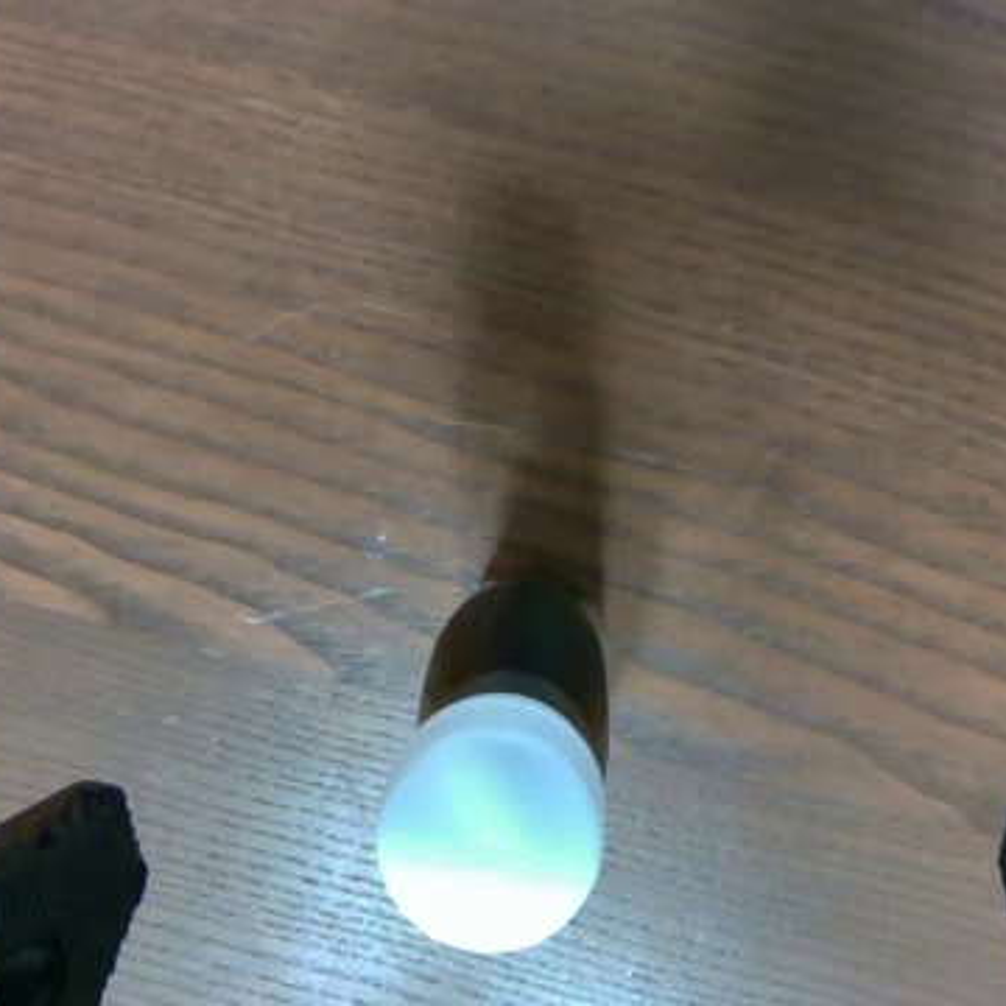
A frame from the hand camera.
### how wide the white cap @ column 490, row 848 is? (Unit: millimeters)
Approximately 28 millimeters.

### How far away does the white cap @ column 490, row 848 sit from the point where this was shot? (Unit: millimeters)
Approximately 113 millimeters.

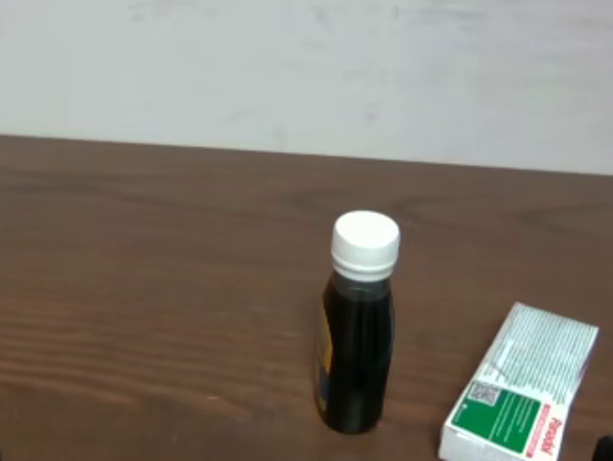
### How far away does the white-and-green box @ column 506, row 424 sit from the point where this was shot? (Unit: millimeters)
Approximately 287 millimeters.

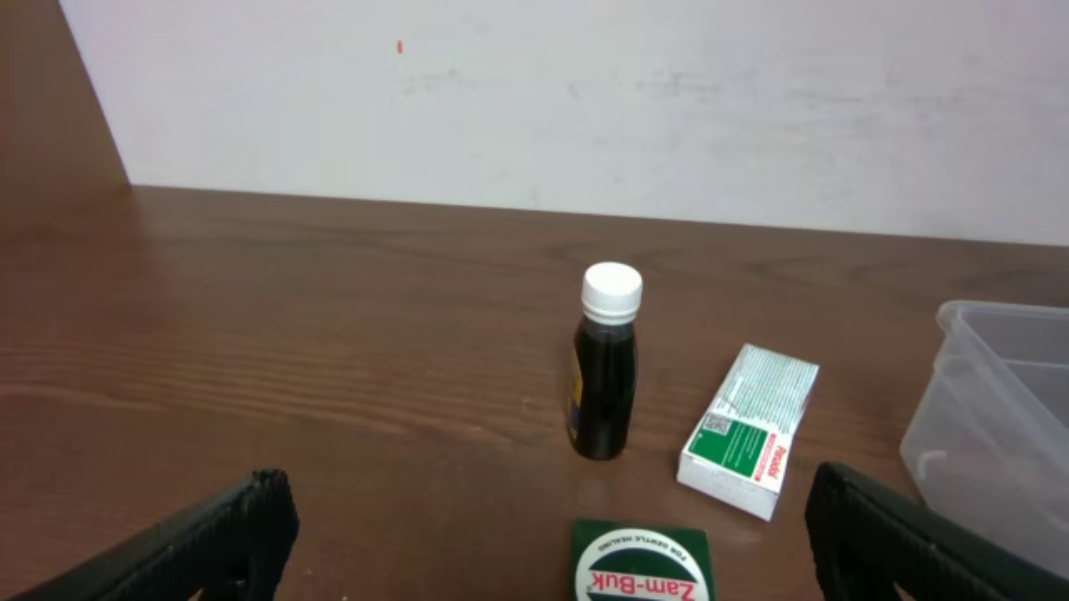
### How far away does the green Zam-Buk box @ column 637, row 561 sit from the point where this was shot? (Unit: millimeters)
Approximately 236 millimeters.

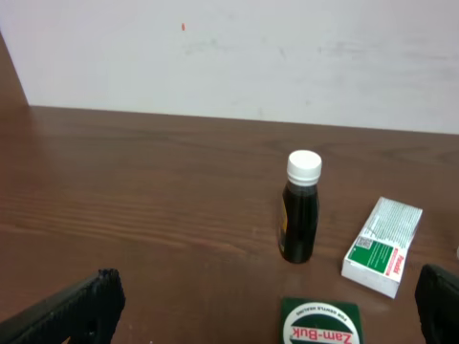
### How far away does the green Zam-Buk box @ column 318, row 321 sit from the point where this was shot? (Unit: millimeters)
Approximately 236 millimeters.

